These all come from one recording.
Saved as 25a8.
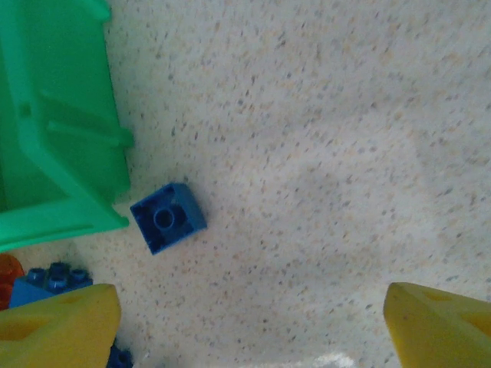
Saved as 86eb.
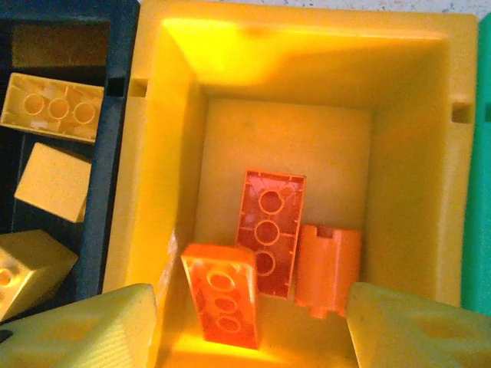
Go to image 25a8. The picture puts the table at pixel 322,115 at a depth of 175 millimeters.
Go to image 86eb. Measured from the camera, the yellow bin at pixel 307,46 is 112 millimeters away.
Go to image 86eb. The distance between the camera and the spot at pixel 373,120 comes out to 170 millimeters.
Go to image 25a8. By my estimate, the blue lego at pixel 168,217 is 177 millimeters from the camera.
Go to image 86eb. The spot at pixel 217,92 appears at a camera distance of 172 millimeters.
